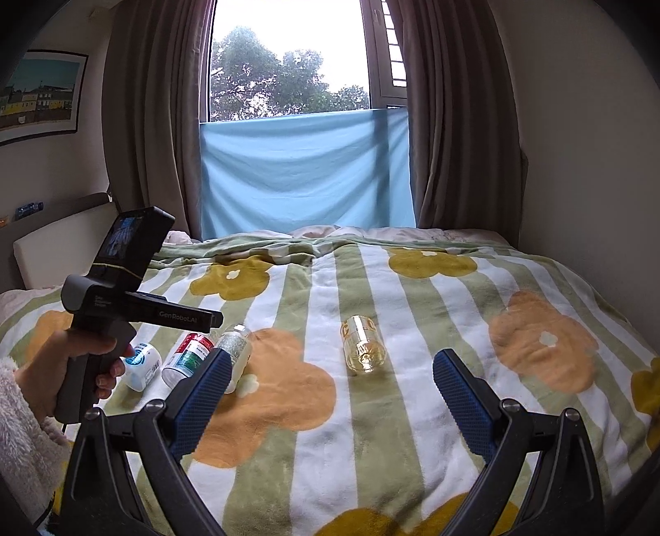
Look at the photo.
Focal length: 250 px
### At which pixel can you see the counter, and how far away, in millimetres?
I don't see the counter anywhere in the frame.

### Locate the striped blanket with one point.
<413, 412>

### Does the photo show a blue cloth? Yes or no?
Yes

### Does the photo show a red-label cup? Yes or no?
Yes

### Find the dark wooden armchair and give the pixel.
I can't find the dark wooden armchair in this picture.

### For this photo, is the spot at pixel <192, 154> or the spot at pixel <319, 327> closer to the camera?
The spot at pixel <319, 327>

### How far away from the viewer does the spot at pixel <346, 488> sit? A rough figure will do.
Approx. 198 millimeters

